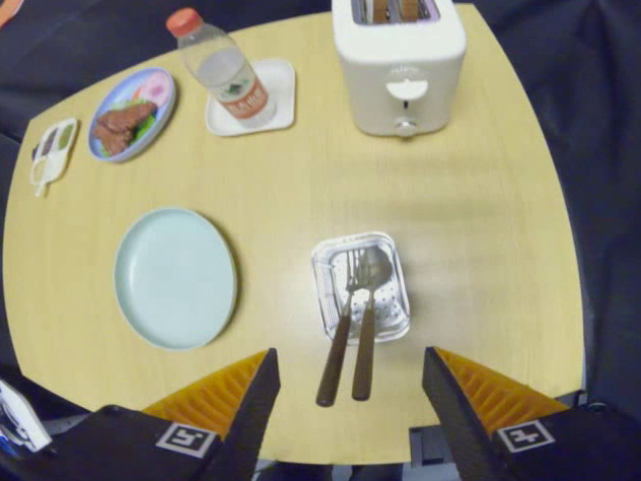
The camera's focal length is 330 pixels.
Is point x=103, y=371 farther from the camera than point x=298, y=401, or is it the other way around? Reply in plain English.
Point x=103, y=371 is farther.
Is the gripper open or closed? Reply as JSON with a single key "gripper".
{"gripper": "open"}
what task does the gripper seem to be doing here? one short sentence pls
It seems to be handling the tableware on the table, perhaps about to pick up a utensil.
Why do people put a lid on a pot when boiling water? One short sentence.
A lid traps heat so the water boils faster.
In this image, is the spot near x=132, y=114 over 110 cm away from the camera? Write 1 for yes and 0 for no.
0
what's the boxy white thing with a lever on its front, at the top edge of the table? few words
A toaster
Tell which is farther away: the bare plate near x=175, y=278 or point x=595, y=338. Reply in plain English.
point x=595, y=338
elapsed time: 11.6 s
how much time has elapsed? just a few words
11.6 s
